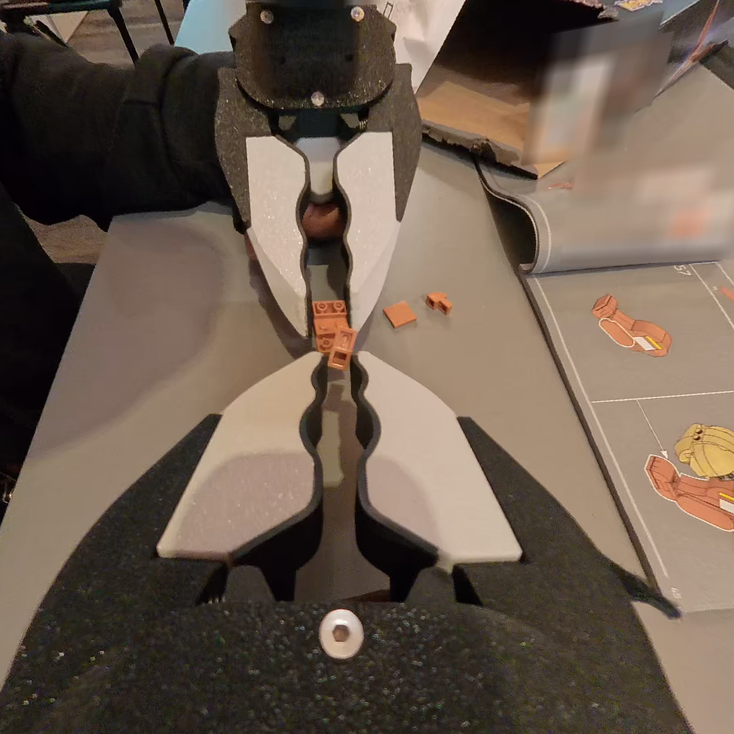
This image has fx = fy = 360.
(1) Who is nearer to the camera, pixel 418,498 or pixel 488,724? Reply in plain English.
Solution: Looking at pixel 418,498 and pixel 488,724, the camera sits closer to pixel 488,724.
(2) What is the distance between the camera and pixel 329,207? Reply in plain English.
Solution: Pixel 329,207 is at a depth of 0.218 meters.
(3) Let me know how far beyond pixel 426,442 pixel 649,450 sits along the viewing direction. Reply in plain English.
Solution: Relative to pixel 426,442, pixel 649,450 is further back by 0.102 meters.
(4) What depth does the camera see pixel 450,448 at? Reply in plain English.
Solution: The distance from the camera to pixel 450,448 comes out to 0.087 meters.
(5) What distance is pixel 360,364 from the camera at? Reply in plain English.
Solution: In this image, the depth of pixel 360,364 is roughly 0.117 meters.
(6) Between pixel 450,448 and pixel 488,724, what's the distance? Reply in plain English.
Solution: The distance of pixel 450,448 from pixel 488,724 is about 0.051 meters.
